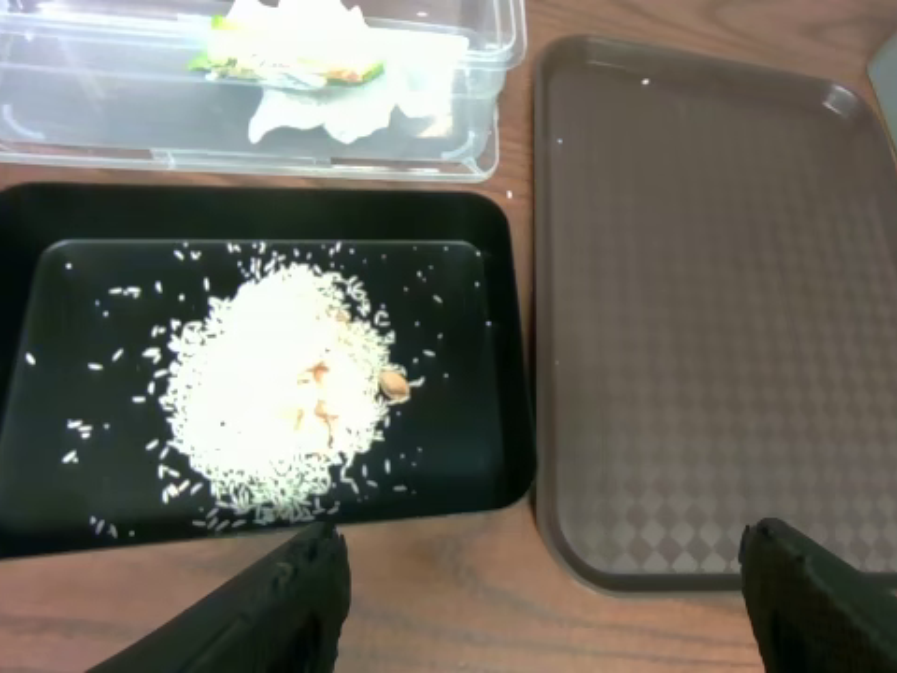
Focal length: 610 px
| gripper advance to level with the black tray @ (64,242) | 26 centimetres |
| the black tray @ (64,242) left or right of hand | left |
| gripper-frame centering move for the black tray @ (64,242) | 27 centimetres to the left; 3 centimetres down |
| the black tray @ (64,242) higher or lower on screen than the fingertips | higher |
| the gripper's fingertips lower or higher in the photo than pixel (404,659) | higher |
